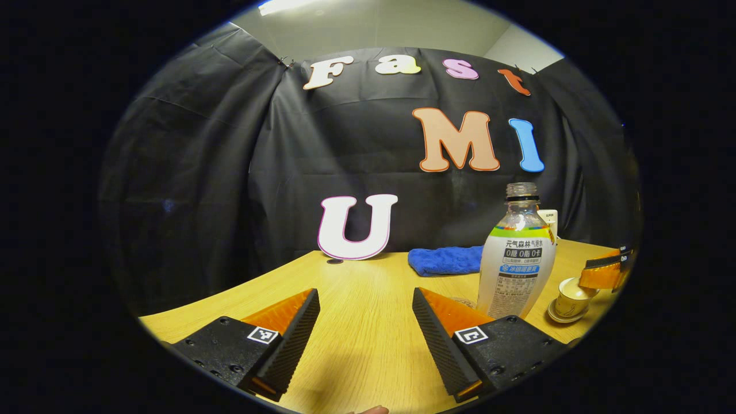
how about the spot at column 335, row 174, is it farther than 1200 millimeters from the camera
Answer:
No.
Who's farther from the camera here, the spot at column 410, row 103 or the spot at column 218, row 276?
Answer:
spot at column 410, row 103
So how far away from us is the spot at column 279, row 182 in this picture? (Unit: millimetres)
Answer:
678
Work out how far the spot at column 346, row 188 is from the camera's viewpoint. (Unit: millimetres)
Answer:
684
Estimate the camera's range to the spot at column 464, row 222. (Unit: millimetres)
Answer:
647
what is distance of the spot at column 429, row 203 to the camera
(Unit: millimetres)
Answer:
664
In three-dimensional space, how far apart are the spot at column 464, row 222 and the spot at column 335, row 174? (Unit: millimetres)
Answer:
544
